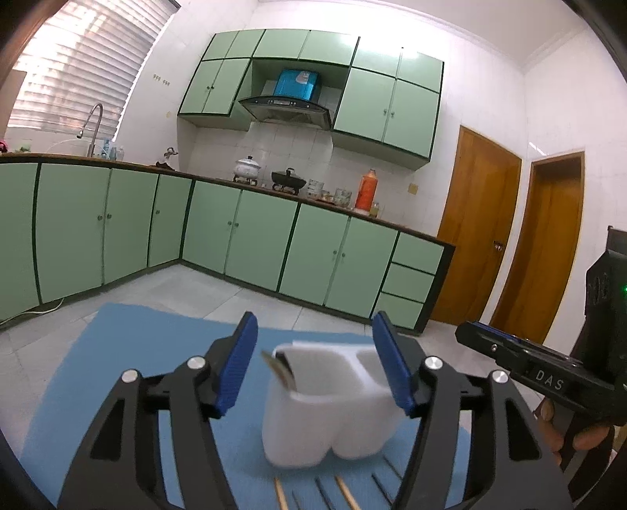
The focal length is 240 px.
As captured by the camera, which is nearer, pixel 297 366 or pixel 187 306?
pixel 297 366

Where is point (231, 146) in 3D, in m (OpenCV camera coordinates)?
(-0.867, -1.149, 2.206)

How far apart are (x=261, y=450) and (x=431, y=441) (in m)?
0.226

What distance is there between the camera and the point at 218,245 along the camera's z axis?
182.4 centimetres

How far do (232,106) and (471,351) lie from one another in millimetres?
2990

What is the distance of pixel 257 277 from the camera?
1827mm

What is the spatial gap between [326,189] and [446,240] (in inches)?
49.83

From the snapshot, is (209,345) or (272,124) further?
(272,124)

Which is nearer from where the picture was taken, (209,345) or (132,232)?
(209,345)

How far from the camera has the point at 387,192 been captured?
209.8 cm

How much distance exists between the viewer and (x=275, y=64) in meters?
1.666

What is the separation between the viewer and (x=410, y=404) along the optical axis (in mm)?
66

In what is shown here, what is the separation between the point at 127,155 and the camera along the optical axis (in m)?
1.395

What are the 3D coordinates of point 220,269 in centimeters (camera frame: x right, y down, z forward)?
(-77.2, 9.6, 186.3)

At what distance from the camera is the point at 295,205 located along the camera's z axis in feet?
5.512

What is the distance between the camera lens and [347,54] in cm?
148.4

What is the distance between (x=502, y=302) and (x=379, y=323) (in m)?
2.823

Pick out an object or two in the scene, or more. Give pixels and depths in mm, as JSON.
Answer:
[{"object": "light white holder", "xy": [325, 416], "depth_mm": 155}]
